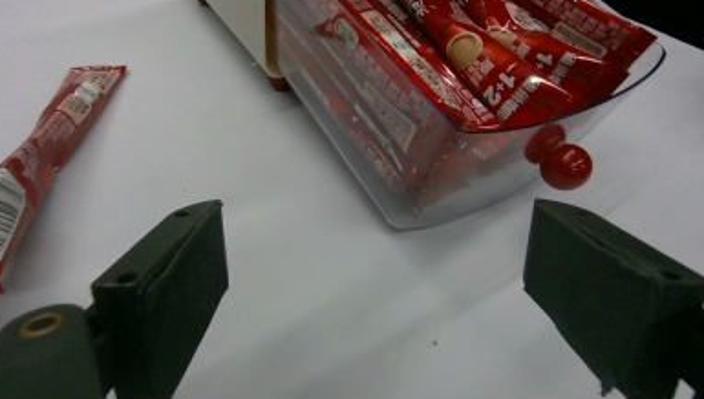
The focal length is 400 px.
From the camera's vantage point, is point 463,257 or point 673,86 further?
point 673,86

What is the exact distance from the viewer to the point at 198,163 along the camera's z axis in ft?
0.566

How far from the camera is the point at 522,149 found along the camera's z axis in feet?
0.447

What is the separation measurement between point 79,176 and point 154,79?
0.076 m

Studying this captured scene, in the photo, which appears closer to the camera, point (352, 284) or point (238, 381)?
point (238, 381)

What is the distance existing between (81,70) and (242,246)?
0.142 metres

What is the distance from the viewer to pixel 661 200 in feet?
0.635

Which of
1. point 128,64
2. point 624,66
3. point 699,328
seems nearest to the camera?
point 699,328

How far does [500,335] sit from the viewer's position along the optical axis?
5.33 inches

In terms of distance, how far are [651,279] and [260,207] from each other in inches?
5.08

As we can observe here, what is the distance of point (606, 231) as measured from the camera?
3.14 inches

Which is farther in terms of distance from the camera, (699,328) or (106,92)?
(106,92)

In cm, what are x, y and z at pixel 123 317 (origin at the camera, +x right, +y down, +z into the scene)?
(-3.6, 1.9, 6.2)

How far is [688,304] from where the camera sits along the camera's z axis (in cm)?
6.3

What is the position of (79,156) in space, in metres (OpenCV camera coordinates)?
(-0.117, -0.018, 0.168)

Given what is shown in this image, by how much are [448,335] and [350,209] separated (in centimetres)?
6.2

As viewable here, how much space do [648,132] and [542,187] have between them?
3.99 inches

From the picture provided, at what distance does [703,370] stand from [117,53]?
0.274 metres

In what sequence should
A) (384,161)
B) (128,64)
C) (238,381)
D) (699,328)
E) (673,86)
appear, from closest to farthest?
1. (699,328)
2. (238,381)
3. (384,161)
4. (128,64)
5. (673,86)

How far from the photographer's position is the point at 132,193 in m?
0.158

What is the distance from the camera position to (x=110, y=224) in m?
0.147

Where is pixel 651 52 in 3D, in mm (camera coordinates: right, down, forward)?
(119, -58, 157)

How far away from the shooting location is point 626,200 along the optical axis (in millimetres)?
190
